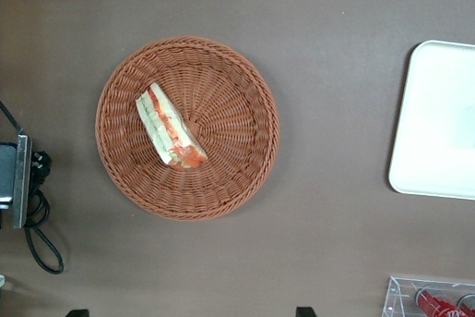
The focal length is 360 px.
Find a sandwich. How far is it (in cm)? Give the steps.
Pixel: (171, 126)
Opposite edges: (151, 141), (181, 120)
Size in the image = √((181 − 151)² + (141 − 120)²) = 37 px
Actual size ≈ 5.3 cm
Distance = focal length × actual size / size in the image = 360 × 5.3 / 37 = 51.6 cm
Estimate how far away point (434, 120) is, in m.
0.627
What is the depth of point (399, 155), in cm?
63.8
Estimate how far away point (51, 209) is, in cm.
64.9
